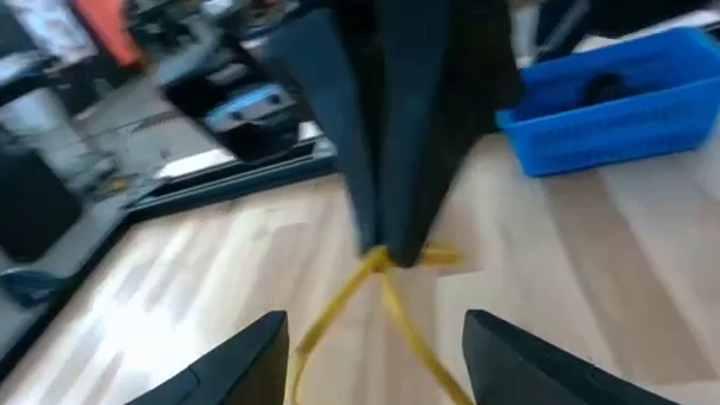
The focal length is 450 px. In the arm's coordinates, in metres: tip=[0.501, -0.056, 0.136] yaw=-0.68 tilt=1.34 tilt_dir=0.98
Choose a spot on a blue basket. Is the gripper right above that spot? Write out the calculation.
Blue basket: pixel (685, 109)
Going straight down, the gripper lands: below the picture
Gap right in the picture ≈ 0.209 m
Gap up in the picture ≈ 0.232 m
Picture right, in the arm's axes = (cos(yaw), sin(yaw)) = (cos(-0.68), sin(-0.68)) = (0.778, -0.629)
Picture up, in the arm's axes = (-sin(yaw), cos(yaw)) = (0.629, 0.778)
Move = gap right × picture right + gap up × picture up = 0.209 × (0.778, -0.629) + 0.232 × (0.629, 0.778) = (0.309, 0.049) m
New position = tip + move = (0.501, -0.056) + (0.309, 0.049) = (0.810, -0.007) m
Distance to move = √(0.309² + 0.049²) = 0.313 m
Lined up (within 0.02 m)? 0.313 ≥ 0.02, so no
